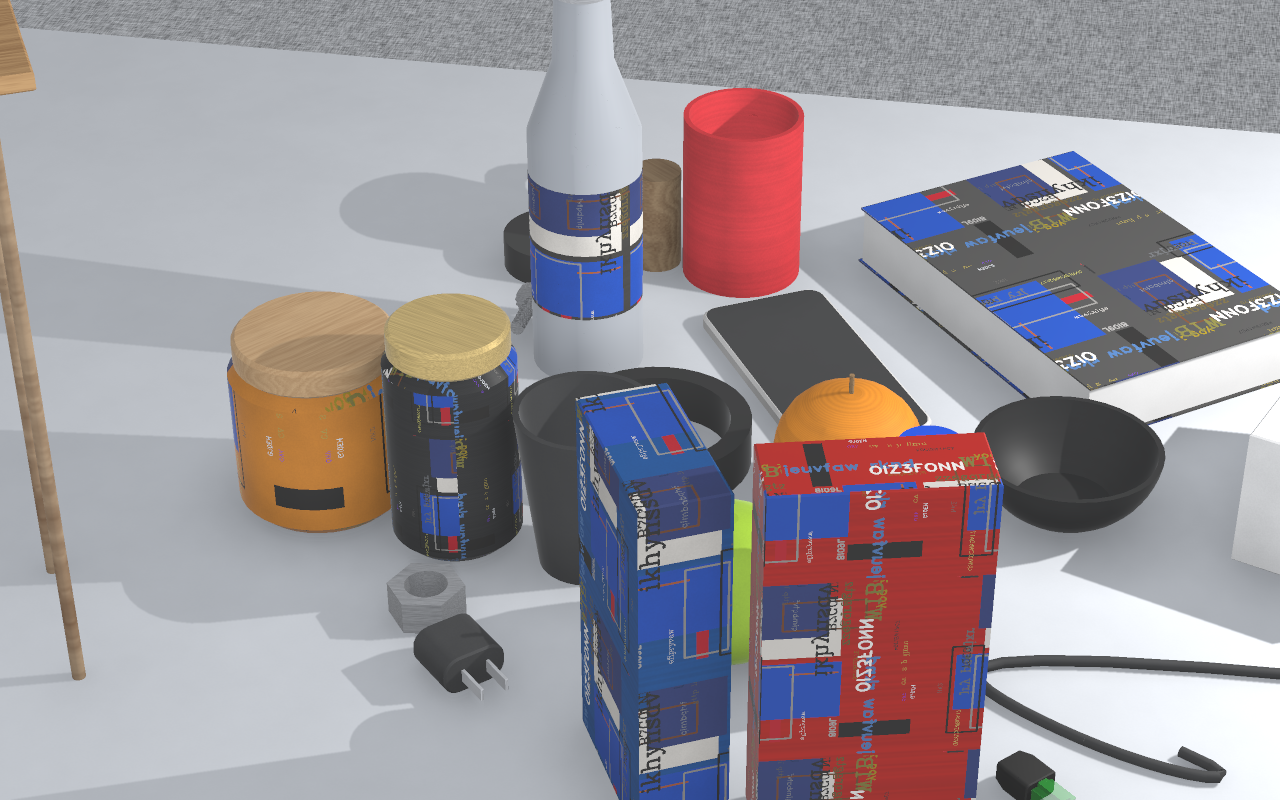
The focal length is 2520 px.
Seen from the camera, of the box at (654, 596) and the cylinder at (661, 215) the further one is the cylinder.
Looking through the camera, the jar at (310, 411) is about 1.19m away.
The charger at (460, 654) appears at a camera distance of 1.13m.
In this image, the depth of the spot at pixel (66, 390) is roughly 1.35m.
